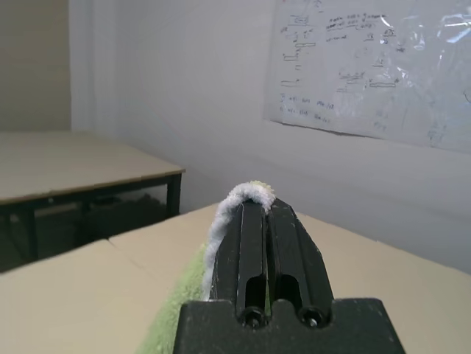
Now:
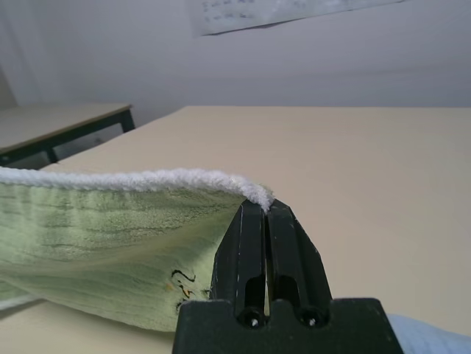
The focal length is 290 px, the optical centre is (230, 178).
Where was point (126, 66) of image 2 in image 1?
[185, 124]
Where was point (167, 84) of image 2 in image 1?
[220, 153]
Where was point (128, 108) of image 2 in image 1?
[180, 172]
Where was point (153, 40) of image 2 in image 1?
[219, 110]
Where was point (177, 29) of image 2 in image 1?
[247, 108]
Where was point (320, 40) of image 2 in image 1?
[394, 164]
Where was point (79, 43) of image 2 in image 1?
[146, 91]
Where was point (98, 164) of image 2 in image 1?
[153, 260]
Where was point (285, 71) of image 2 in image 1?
[348, 181]
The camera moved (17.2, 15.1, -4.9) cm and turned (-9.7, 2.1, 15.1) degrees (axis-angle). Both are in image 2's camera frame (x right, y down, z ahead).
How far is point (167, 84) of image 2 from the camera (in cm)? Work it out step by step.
In image 1: (220, 153)
Lens distortion: small
Corrected for the turn = (220, 153) rotated by (9.7, -2.1, -15.1) degrees = (196, 108)
Disparity in x = 196 − 167 = 29 px
Pixels from centre = 196 − 230 = -34 px
Depth = (focal length × move right − pixels from centre × move ahead) ÷ disparity = (290 × 17.2 − (-34) × (-4.9)) ÷ 29 = (4988 − 166.6) ÷ 29 = 4821.4 ÷ 29 = 166.3 cm
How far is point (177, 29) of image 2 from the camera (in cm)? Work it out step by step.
In image 1: (247, 108)
Lens distortion: small
Corrected for the turn = (247, 108) rotated by (9.7, -2.1, -15.1) degrees = (211, 53)
Disparity in x = 211 − 177 = 34 px
Pixels from centre = 211 − 230 = -19 px
Depth = (focal length × move right − pixels from centre × move ahead) ÷ disparity = (290 × 17.2 − (-19) × (-4.9)) ÷ 34 = (4988 − 93.1) ÷ 34 = 4894.9 ÷ 34 = 144.0 cm
